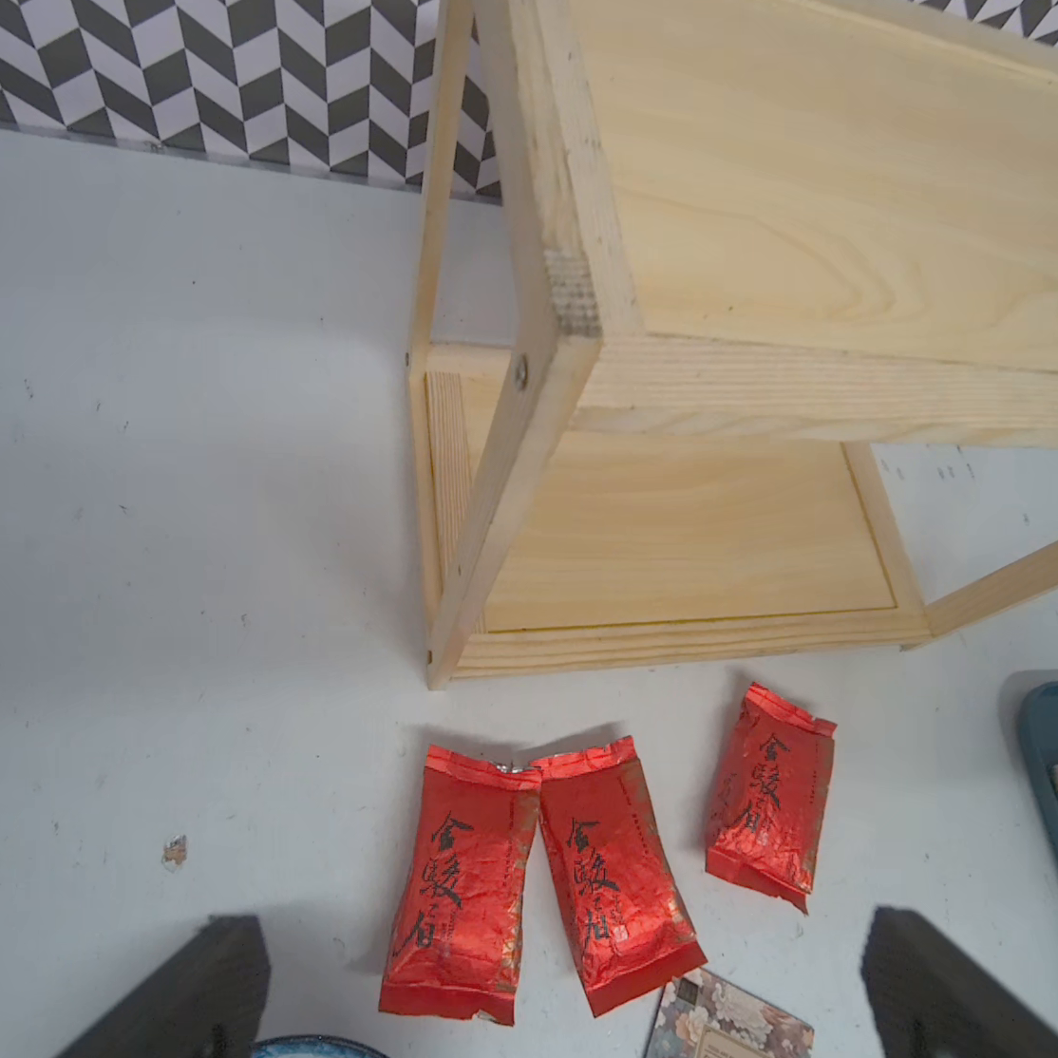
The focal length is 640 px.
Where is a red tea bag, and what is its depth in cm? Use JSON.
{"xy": [768, 802], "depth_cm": 31.6}
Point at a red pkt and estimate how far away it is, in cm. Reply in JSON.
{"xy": [458, 936], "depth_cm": 26.0}
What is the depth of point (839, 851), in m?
0.347
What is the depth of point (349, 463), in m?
0.351
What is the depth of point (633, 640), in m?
0.334
